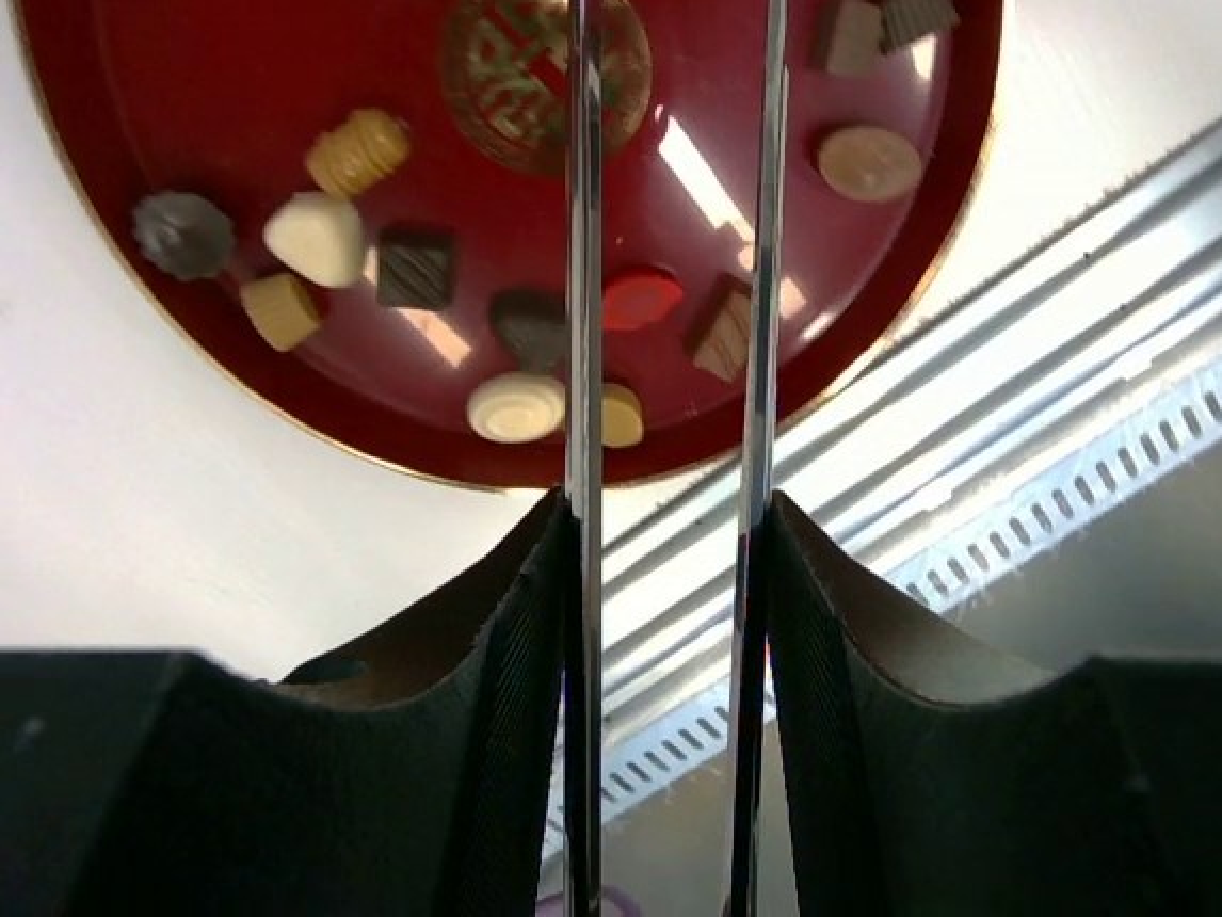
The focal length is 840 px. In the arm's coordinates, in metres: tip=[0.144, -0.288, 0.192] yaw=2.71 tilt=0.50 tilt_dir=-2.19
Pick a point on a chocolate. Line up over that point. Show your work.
Chocolate: pixel (182, 233)
Spot straight below the gripper: (624, 286)
Error right in the picture ≈ -0.144 m
Error up in the picture ≈ 0.024 m
Picture right, in the arm's axes = (cos(yaw), sin(yaw)) = (cos(2.71), sin(2.71)) = (-0.908, 0.418)
Picture up, in the arm's axes = (-sin(yaw), cos(yaw)) = (-0.418, -0.908)
Move = error right × picture right + error up × picture up = -0.144 × (-0.908, 0.418) + 0.024 × (-0.418, -0.908) = (0.121, -0.082) m
Goal = tip + move = (0.144, -0.288) + (0.121, -0.082) = (0.265, -0.370) m
Distance to move = √(0.121² + (-0.082)²) = 0.146 m
Lined up to begin with (within 0.02 m)? 0.146 ≥ 0.02, so no
